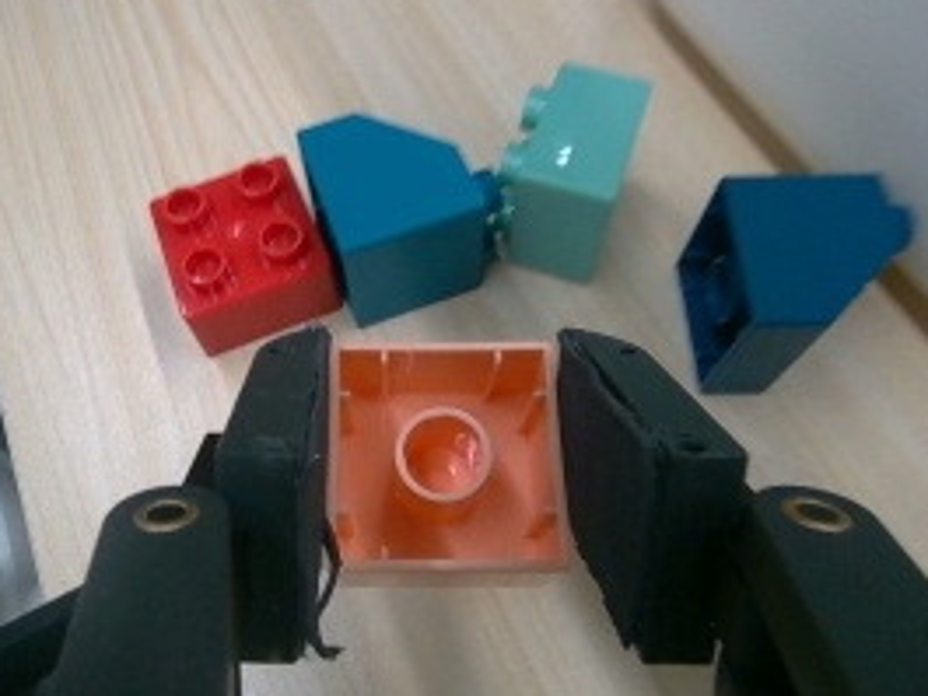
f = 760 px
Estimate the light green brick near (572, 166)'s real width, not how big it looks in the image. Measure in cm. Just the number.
2.2
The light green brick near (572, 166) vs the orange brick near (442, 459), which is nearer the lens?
orange brick
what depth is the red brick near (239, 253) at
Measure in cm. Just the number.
15.6
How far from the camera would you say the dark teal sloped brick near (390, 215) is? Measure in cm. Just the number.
14.2
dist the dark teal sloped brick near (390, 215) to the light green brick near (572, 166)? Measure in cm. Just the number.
3.6
